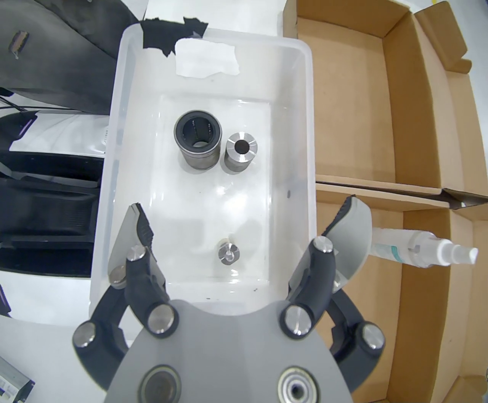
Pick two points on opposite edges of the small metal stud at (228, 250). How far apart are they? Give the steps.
Physical span ~ 2.3 cm
Endpoints: (220, 260), (234, 245)
Apparent span = sqrt((234 - 220)**2 + (260 - 245)**2) = 21 px
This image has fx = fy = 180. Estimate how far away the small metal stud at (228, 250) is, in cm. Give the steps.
Depth = focal length * physical span / apparent span = 180 * 2.3 / 21 = 19.7 cm
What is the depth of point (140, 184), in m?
0.25
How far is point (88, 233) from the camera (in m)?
0.53
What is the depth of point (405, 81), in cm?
27.5
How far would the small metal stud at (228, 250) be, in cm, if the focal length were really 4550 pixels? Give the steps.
Depth = focal length * physical span / apparent span = 4550 * 2.3 / 21 = 498.3 cm
